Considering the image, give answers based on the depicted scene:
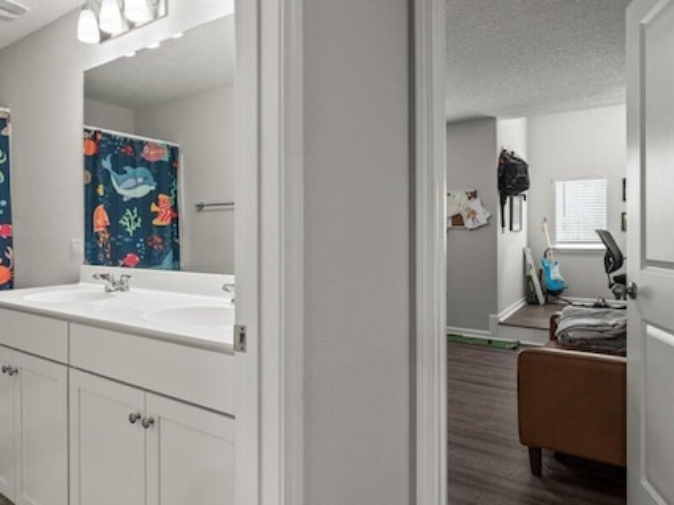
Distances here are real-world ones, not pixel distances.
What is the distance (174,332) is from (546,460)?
213cm

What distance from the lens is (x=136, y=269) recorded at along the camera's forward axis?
2340 millimetres

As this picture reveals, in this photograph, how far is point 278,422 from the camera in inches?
38.9

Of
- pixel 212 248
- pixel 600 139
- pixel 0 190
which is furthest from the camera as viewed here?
pixel 600 139

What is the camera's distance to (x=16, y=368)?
1795 mm

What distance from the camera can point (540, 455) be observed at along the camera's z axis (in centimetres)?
246

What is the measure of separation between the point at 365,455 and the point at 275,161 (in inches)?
30.0

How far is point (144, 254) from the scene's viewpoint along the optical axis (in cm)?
232

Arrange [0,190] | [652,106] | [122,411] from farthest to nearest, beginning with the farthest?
[0,190]
[652,106]
[122,411]

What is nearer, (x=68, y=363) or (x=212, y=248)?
(x=68, y=363)

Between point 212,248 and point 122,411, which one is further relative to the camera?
point 212,248

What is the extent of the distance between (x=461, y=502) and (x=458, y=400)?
130cm

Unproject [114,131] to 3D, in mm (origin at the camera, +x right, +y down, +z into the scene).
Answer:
(-1135, -615, 2424)

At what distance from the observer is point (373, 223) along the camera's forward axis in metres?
1.28

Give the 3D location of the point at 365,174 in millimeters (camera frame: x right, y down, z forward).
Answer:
(66, -194, 1246)

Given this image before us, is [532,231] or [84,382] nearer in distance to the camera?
[84,382]

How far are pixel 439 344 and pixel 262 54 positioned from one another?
3.05 feet

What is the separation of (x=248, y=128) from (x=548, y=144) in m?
6.34

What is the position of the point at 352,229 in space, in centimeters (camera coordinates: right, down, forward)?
(3, -6, 120)

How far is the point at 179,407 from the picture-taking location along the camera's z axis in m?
1.29

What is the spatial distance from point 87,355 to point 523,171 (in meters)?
5.24

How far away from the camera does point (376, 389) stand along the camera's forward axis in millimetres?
1310

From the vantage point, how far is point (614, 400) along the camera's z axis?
221 centimetres
